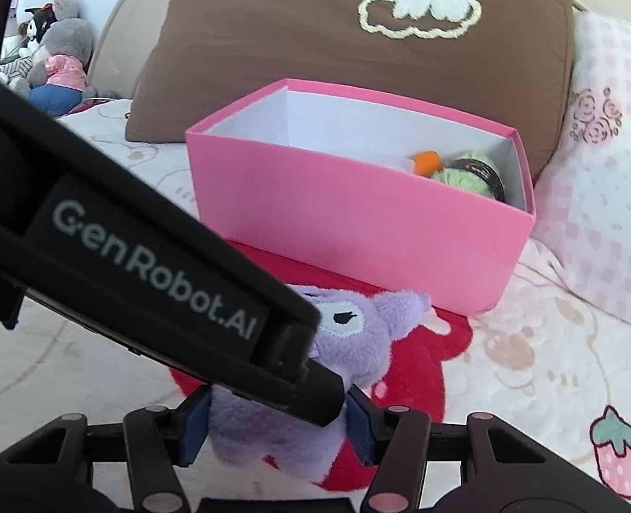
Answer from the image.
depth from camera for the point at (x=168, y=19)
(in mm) 533 mm.
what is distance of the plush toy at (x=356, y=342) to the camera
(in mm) I'd estimate 141 mm.
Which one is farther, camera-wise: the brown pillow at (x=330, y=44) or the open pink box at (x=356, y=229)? My answer is the brown pillow.
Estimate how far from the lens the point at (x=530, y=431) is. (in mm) About 217 mm.
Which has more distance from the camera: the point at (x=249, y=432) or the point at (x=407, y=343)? My answer is the point at (x=407, y=343).
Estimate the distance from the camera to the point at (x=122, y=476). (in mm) Its depth is about 170 mm.
